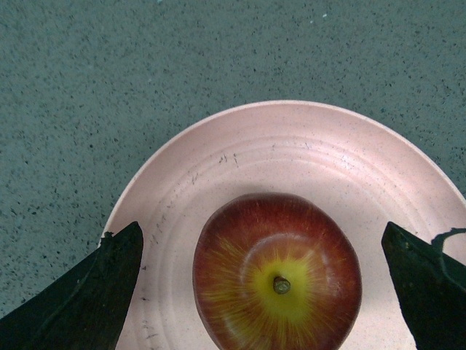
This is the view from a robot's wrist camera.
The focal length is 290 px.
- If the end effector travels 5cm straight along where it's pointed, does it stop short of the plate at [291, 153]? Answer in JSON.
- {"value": true}
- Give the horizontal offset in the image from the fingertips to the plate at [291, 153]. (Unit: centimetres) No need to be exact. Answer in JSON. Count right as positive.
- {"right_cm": 3}
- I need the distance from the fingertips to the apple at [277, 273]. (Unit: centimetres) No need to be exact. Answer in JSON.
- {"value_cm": 2}
